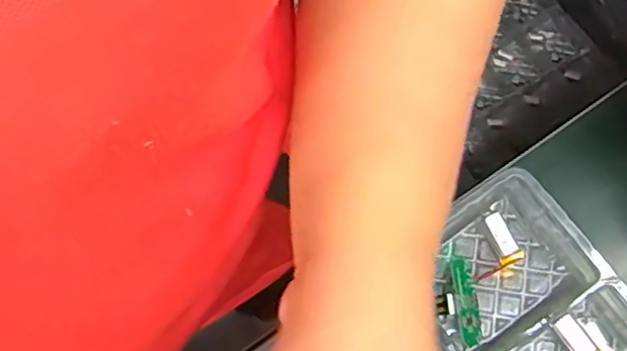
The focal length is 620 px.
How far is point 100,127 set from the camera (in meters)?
0.125

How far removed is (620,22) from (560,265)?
79.7 cm

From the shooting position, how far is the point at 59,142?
12.2 cm

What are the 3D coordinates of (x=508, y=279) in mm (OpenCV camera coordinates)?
(119, 63, 368)

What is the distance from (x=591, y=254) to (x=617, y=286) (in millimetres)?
21

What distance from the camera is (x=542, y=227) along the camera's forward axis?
1.175 ft

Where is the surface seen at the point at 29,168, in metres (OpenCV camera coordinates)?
(-0.055, -0.001, 0.122)

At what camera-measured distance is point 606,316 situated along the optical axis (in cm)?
34.4

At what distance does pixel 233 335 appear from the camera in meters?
1.061

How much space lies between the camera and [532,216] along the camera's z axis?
360mm

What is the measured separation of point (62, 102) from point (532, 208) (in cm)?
30.0

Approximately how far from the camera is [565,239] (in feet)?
1.147

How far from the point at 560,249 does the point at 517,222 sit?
0.029 meters

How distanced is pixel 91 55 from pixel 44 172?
0.026m

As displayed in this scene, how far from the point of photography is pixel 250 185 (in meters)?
0.251

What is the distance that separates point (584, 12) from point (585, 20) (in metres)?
0.014

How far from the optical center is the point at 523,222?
1.193 ft

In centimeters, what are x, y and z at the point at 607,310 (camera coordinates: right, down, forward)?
(16.7, 7.7, 34.2)
